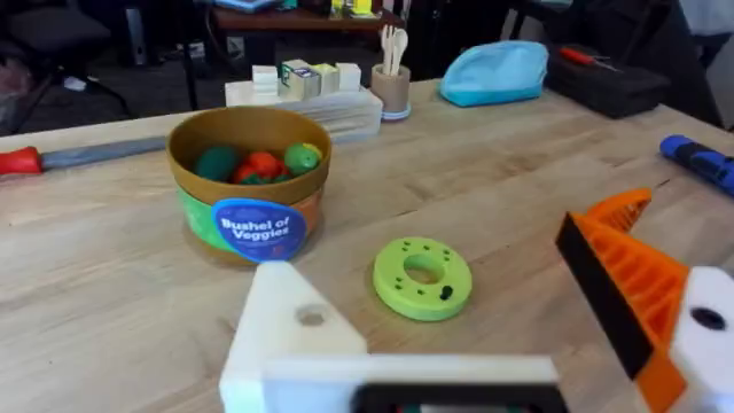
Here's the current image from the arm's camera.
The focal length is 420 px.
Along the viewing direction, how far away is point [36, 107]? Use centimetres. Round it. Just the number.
224
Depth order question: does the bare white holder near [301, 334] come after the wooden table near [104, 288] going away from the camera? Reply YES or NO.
NO
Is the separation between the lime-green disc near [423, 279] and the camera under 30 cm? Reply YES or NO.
NO
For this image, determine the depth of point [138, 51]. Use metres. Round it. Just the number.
2.82
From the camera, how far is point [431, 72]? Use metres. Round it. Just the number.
2.61
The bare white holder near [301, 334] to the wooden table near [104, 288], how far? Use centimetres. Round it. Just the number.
29
